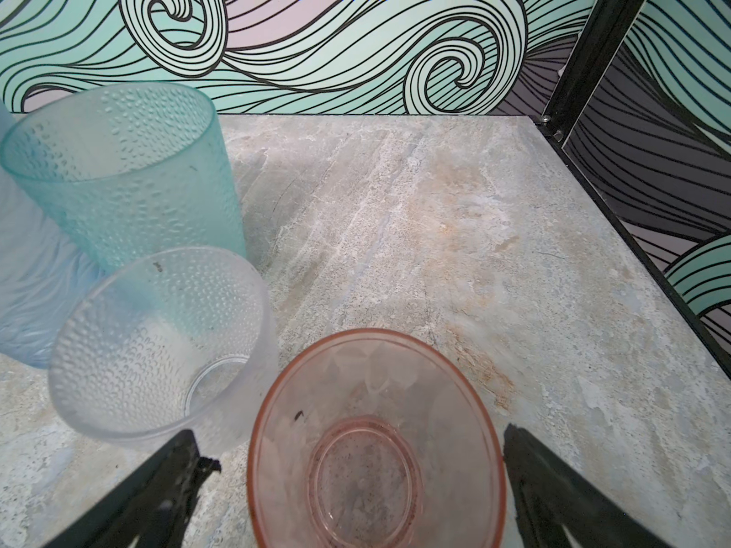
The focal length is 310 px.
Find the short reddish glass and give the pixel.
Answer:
(376, 441)

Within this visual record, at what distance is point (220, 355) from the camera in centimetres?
17.9

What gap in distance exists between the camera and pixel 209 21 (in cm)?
34.1

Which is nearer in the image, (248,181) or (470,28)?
(248,181)

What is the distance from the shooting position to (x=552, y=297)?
236mm

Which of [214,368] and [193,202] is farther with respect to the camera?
[214,368]

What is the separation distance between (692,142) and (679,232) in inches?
2.83

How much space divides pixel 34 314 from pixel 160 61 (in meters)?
0.357

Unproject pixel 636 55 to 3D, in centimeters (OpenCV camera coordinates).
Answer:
(27.1, -20.6, 32.8)

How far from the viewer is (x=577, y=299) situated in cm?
23.7

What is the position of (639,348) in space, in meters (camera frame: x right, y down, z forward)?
(0.179, 0.046, 0.217)

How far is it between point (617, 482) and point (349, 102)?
427 millimetres

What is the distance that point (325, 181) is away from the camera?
0.296m

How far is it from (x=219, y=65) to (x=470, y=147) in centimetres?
32.1

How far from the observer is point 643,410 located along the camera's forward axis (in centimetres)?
19.1

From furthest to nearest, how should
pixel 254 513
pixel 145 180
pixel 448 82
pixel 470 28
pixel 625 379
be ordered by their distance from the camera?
1. pixel 448 82
2. pixel 470 28
3. pixel 625 379
4. pixel 145 180
5. pixel 254 513

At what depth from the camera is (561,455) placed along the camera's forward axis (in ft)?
0.561

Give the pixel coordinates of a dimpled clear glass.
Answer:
(159, 341)

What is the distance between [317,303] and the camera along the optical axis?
21.2cm
